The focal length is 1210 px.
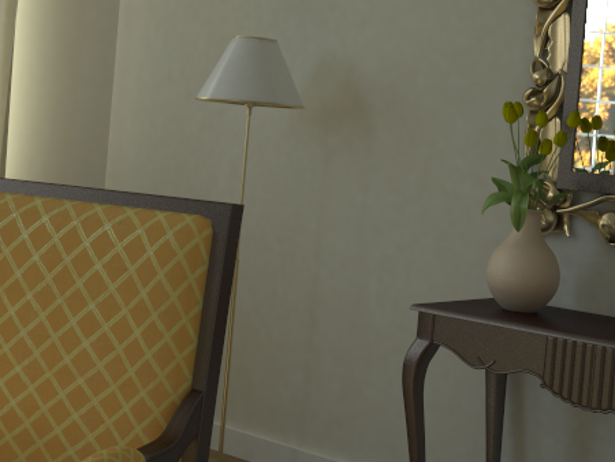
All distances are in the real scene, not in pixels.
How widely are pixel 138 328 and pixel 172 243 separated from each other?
0.16 m

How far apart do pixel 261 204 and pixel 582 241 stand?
4.37 ft

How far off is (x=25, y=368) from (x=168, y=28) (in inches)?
115

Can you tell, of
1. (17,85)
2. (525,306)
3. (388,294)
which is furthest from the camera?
(17,85)

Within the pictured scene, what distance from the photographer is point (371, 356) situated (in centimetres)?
424

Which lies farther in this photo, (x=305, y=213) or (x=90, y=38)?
(x=90, y=38)

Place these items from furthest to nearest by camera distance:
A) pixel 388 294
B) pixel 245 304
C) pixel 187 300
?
pixel 245 304, pixel 388 294, pixel 187 300

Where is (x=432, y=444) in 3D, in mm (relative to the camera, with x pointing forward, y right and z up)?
(4078, 415, -709)

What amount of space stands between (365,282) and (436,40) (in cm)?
87

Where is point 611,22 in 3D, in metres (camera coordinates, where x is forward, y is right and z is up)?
(3.60, 0.91, 0.62)

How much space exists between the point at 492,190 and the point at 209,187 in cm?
128

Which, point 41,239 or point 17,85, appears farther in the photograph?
point 17,85

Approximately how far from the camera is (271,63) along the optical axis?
4.08 metres

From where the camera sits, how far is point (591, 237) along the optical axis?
3.70 meters

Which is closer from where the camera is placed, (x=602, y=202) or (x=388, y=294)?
(x=602, y=202)

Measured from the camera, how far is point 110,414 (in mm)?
2119

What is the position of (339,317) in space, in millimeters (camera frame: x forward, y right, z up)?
(4332, 114, -307)

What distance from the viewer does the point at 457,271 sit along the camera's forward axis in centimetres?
401

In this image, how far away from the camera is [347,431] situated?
431cm

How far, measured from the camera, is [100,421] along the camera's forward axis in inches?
83.7

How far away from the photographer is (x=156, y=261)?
211 centimetres

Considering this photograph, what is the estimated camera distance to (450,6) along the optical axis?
4024 millimetres

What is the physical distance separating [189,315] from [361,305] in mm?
2213
